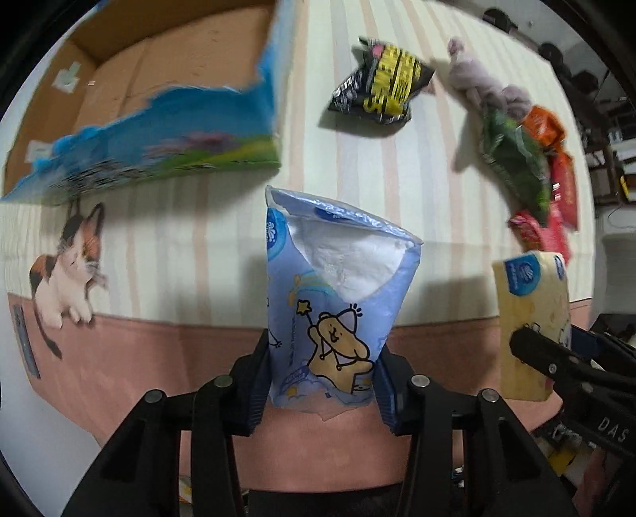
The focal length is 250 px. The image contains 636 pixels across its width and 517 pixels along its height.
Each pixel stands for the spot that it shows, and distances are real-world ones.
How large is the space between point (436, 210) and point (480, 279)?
80 millimetres

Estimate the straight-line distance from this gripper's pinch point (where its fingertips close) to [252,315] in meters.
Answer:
0.080

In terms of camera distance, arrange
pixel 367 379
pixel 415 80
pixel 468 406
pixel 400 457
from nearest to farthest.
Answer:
pixel 468 406, pixel 367 379, pixel 415 80, pixel 400 457

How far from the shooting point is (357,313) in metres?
0.085

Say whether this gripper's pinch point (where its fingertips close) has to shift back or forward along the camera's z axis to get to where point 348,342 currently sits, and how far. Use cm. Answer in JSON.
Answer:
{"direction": "back", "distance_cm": 4.3}

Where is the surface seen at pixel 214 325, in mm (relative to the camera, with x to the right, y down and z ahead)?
(-89, 47, 188)

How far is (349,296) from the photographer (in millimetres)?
85

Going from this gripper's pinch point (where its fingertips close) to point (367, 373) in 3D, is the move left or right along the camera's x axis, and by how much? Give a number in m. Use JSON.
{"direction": "right", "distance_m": 0.019}

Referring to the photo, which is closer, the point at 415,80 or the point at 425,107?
the point at 415,80

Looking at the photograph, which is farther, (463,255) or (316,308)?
(463,255)

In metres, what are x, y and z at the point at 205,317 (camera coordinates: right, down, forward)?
(-0.098, 0.040, 0.187)

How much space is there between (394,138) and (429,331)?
171 millimetres

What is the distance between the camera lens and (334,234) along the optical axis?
0.086 metres

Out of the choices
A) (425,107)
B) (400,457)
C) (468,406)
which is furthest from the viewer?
(400,457)

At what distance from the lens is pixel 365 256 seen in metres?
0.085

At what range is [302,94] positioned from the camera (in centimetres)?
17.3

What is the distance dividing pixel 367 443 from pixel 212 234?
253 mm

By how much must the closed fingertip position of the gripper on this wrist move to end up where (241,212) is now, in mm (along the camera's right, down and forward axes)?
(-62, -80, 51)

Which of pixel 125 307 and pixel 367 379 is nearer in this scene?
pixel 367 379

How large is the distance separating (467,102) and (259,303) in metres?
0.292

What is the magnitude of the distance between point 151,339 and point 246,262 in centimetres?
12.9

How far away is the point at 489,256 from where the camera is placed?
19.3 cm

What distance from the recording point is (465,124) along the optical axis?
0.181 meters

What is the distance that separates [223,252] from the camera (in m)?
0.184

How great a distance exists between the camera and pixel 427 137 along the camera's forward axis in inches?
7.13

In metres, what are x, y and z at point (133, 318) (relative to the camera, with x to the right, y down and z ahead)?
(-0.185, 0.048, 0.185)

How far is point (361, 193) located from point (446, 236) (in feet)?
0.274
